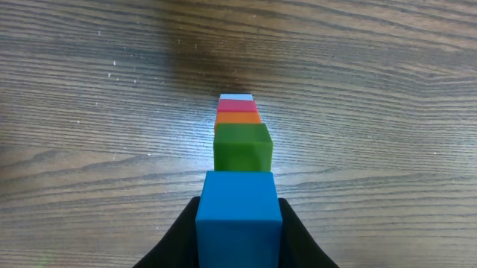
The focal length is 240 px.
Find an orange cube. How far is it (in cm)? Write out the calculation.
Location: (226, 117)
Edge pixels: (216, 120), (259, 115)
Apparent size = √((259 − 216)² + (120 − 115)²) = 43 px
Actual size ≈ 2.4 cm
Distance from the camera = focal length × actual size / apparent size = 240 × 2.4 / 43 = 13.4 cm
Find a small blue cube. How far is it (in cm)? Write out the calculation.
Location: (239, 215)
Edge pixels: (196, 219), (281, 219)
Apparent size = 281 − 196 = 85 px
Actual size ≈ 2.6 cm
Distance from the camera = focal length × actual size / apparent size = 240 × 2.6 / 85 = 7.3 cm
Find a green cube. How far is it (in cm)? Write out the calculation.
Location: (242, 140)
Edge pixels: (214, 147), (272, 147)
Apparent size = 272 − 214 = 58 px
Actual size ≈ 2.5 cm
Distance from the camera = focal length × actual size / apparent size = 240 × 2.5 / 58 = 10.3 cm
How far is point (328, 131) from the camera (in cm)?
21.4
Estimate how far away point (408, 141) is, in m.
0.22
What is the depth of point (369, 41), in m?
0.19
